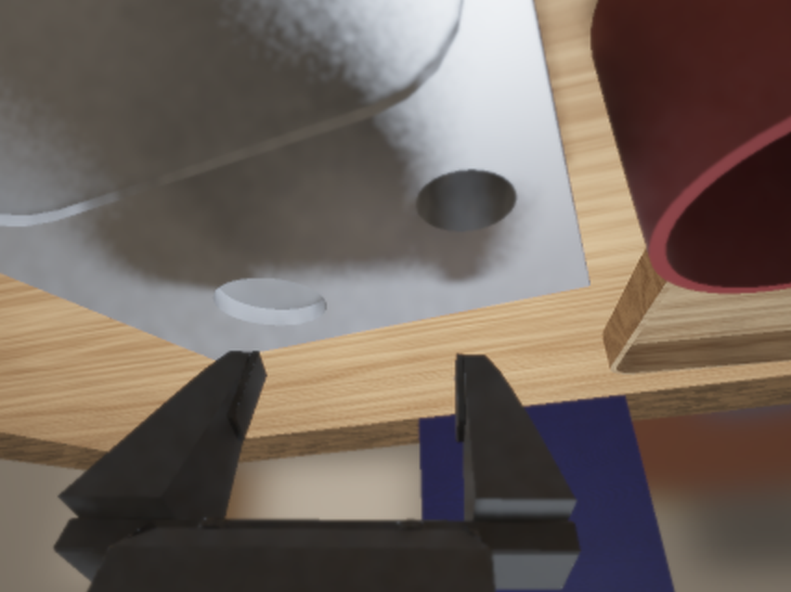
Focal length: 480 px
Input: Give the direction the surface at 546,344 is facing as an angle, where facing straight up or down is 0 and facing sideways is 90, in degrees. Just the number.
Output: 0
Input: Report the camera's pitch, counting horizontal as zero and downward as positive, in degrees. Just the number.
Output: 27
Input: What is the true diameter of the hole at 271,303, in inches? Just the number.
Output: 1.4
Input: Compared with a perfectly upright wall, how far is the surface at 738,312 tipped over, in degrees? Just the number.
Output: 90
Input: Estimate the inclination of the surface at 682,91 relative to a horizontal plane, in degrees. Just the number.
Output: 89
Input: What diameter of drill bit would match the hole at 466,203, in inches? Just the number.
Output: 1.0
